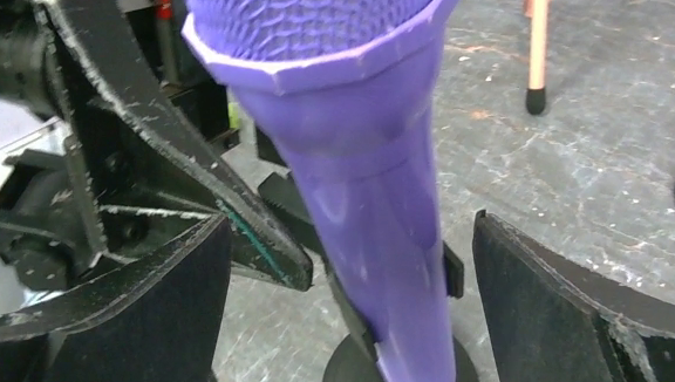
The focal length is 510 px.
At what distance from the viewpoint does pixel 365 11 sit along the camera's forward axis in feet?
0.254

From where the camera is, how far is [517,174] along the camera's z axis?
1.488 ft

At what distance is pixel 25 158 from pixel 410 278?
0.332 metres

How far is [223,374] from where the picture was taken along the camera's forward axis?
15.63 inches

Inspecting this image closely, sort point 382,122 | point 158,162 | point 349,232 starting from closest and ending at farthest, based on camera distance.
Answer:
point 382,122, point 349,232, point 158,162

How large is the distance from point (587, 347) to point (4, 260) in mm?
389

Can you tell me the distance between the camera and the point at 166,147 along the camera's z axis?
0.544ft

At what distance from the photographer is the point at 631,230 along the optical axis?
15.52 inches

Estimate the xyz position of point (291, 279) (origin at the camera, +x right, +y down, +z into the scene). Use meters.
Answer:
(-0.016, 0.031, 0.180)

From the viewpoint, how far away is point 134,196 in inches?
7.58

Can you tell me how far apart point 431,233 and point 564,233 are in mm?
314

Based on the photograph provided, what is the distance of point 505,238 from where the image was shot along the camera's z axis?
0.120 m

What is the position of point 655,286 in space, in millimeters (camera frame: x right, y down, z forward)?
(233, 70, 363)

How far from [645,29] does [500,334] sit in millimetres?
553

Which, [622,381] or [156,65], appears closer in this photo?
[622,381]

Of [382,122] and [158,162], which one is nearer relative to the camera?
[382,122]

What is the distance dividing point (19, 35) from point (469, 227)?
34.1 centimetres

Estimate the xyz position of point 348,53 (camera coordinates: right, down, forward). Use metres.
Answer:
(0.002, -0.022, 0.080)

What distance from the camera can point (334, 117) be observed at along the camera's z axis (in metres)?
0.090

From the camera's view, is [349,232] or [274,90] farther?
[349,232]

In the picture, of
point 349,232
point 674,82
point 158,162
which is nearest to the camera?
point 349,232

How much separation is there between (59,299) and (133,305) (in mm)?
14

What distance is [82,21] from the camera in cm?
15.1
